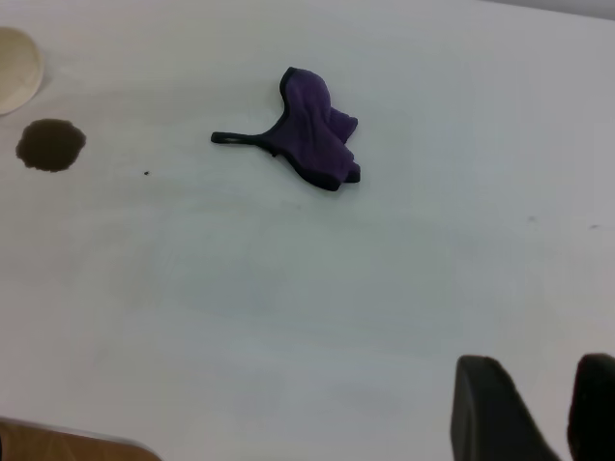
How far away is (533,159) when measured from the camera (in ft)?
1.996

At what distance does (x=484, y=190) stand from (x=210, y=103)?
0.297 m

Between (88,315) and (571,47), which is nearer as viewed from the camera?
(88,315)

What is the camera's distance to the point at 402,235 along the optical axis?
21.76 inches

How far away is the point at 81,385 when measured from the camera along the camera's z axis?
46.5cm

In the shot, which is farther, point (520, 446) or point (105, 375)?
point (105, 375)

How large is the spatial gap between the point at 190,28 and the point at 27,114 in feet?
0.672

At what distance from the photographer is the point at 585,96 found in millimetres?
659

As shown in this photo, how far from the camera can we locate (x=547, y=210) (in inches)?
22.69

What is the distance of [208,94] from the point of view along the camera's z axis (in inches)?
24.91

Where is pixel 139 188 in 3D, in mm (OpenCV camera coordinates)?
(-161, -40, 565)

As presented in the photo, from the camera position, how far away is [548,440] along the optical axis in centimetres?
46.1

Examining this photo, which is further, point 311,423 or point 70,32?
point 70,32

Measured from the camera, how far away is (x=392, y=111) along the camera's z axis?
0.633m

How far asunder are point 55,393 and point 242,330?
152 millimetres

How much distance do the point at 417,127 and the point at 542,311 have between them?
0.227m

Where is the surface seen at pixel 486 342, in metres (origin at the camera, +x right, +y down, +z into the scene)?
(0.152, 0.095, 0.501)

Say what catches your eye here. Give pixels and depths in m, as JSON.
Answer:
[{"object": "rag", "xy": [316, 141], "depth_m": 0.586}, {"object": "stain", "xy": [50, 143], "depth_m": 0.587}]
